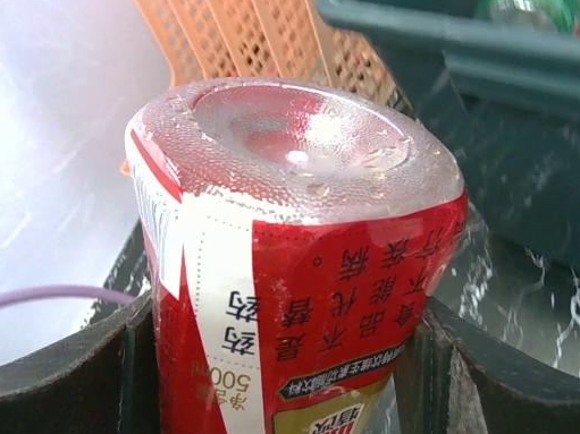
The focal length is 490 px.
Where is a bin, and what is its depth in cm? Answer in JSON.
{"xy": [560, 73], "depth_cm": 19.9}
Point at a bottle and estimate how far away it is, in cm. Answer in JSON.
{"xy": [287, 288], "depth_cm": 8.5}
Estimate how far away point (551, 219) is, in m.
0.388
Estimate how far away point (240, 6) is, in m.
0.597
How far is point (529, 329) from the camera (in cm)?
47.5
